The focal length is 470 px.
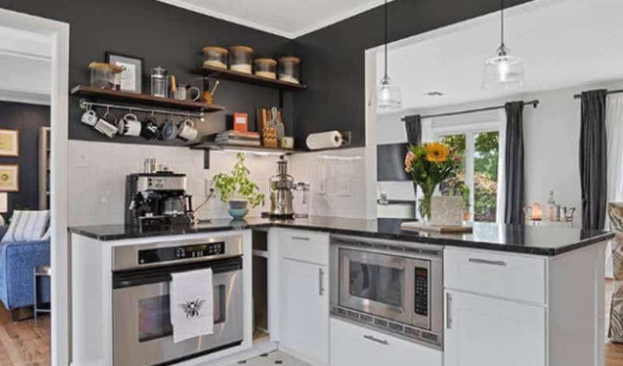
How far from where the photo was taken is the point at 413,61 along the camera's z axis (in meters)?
4.97

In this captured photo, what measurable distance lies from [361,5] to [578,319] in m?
2.56

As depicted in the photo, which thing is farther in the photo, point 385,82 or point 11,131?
point 11,131

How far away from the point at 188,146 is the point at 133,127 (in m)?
0.45

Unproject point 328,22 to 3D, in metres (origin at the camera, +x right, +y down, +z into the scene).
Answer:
(0.14, -1.31, 3.84)

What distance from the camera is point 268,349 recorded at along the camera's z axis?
3.31 metres

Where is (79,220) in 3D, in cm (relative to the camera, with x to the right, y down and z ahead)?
(-148, 24, 309)

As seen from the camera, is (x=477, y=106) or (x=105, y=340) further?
(x=477, y=106)

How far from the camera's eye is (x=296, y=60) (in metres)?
4.00

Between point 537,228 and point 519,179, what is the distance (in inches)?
173

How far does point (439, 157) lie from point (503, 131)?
4.71 metres

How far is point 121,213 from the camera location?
3.27 m

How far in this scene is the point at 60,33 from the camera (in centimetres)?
302

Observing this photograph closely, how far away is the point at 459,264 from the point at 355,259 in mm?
708

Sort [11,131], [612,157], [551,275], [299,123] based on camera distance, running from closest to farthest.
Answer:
[551,275] → [299,123] → [612,157] → [11,131]

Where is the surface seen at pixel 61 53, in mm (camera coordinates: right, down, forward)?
(-1559, -813, 3024)

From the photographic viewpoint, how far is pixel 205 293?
9.45ft

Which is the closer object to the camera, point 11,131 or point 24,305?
point 24,305

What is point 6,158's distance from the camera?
7.03m

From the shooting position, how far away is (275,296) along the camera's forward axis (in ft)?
10.8

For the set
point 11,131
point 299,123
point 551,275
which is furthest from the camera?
point 11,131

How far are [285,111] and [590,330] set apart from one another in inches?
113

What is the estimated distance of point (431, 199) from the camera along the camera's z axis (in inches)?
107
